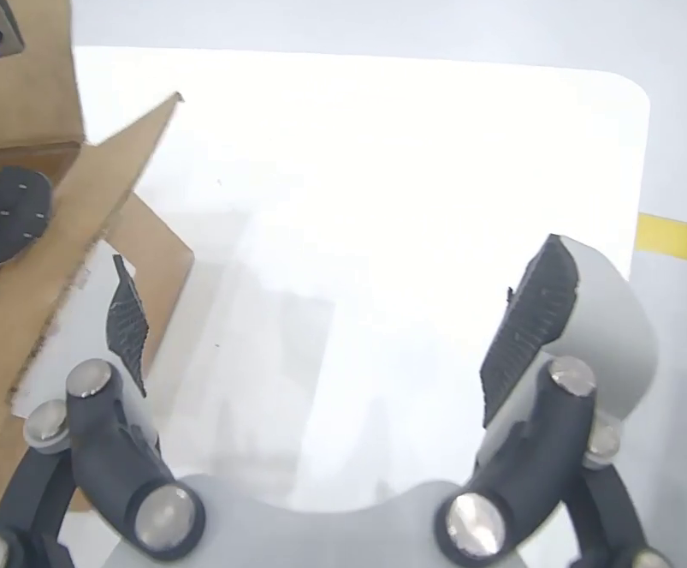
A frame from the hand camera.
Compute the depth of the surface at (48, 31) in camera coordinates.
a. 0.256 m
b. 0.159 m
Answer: a
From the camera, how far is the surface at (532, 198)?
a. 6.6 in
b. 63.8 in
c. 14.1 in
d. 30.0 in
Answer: c
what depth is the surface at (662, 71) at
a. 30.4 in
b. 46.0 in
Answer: b
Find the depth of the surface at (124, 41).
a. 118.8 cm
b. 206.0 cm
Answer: b
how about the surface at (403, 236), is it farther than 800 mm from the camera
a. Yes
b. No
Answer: b
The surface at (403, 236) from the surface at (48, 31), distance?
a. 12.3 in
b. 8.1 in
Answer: a
